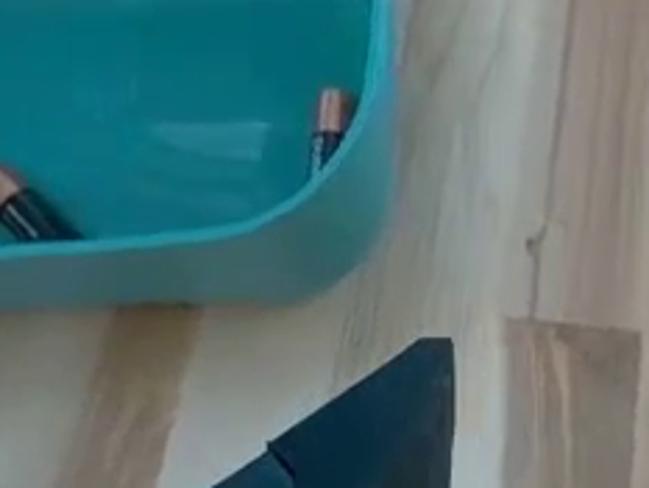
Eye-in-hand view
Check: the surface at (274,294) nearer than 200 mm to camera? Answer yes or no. No
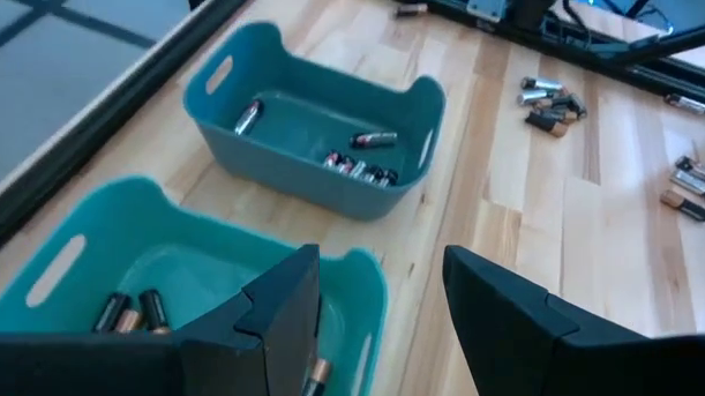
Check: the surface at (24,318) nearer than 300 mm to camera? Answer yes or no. Yes
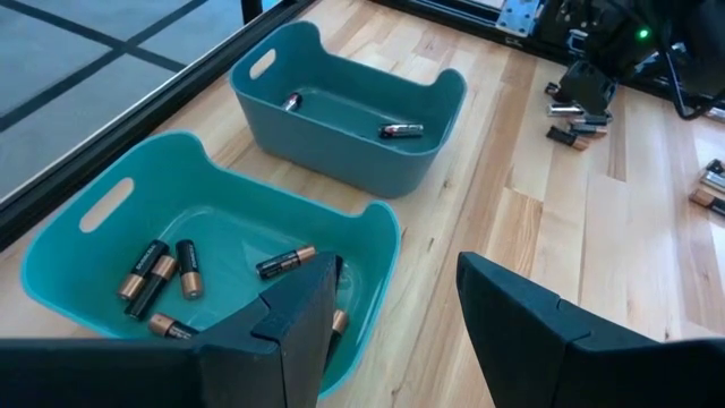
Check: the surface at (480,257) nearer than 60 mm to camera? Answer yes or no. No
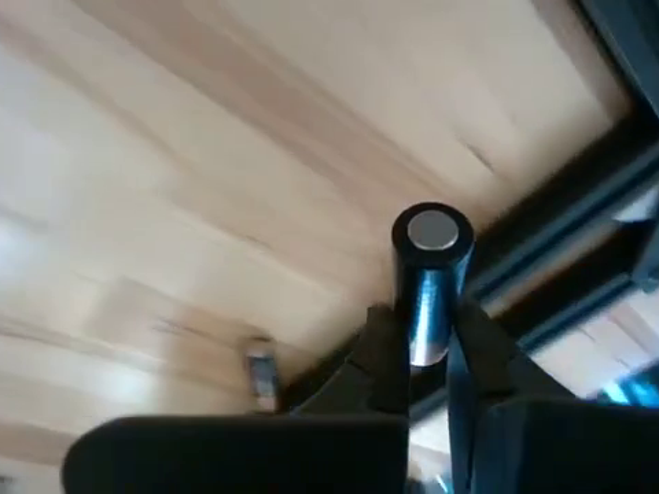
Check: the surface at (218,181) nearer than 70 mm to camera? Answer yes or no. No
